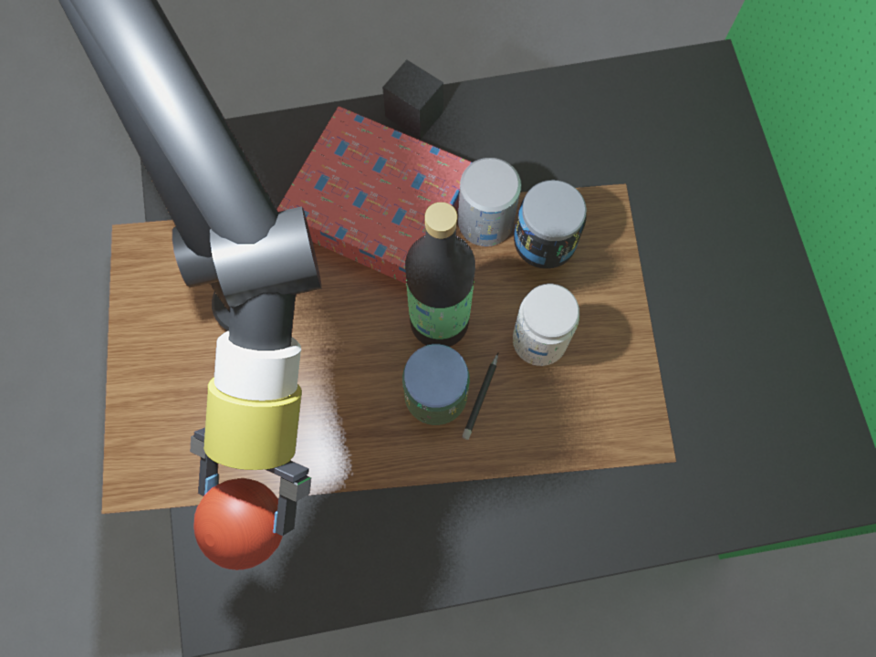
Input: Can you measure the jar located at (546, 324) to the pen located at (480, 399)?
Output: 14.3 cm
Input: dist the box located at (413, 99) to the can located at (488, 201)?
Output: 19.6 cm
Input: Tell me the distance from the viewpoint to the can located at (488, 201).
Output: 101.3 cm
